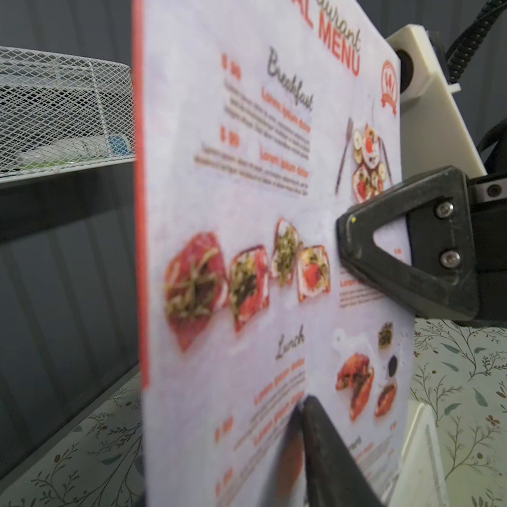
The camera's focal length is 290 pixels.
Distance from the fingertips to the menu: 95 mm.
